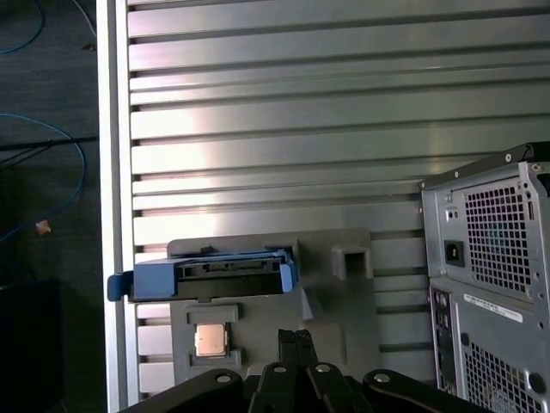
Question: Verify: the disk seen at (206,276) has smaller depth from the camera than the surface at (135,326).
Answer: Yes.

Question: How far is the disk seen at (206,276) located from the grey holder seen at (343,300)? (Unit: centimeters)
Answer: 19.0 centimeters.

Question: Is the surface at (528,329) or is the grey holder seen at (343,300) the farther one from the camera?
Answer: The grey holder seen at (343,300).

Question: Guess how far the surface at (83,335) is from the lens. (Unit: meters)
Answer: 1.192 meters.

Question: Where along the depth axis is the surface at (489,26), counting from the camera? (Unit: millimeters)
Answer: 372 millimeters.

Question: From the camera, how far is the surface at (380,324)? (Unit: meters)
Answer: 0.359 meters.

